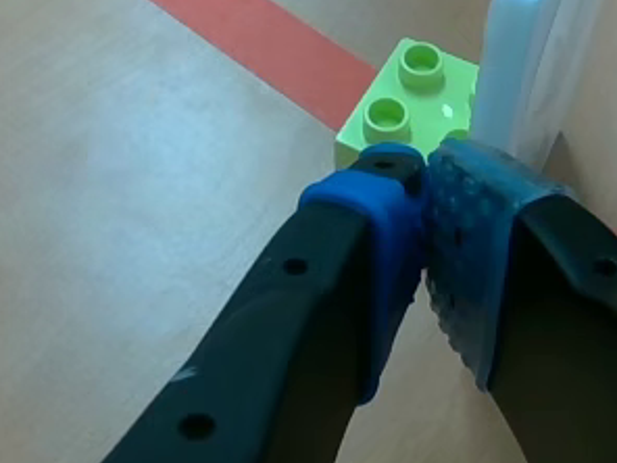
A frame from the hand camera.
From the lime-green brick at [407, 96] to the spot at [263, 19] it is 4.8 cm.
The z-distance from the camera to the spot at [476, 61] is 18.8 cm.
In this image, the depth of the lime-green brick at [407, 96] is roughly 16.3 cm.
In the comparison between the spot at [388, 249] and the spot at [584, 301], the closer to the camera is the spot at [584, 301].
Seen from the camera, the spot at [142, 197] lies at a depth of 17.2 cm.
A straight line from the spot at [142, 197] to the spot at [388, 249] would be 7.9 cm long.
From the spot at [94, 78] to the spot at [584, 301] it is 13.3 cm.
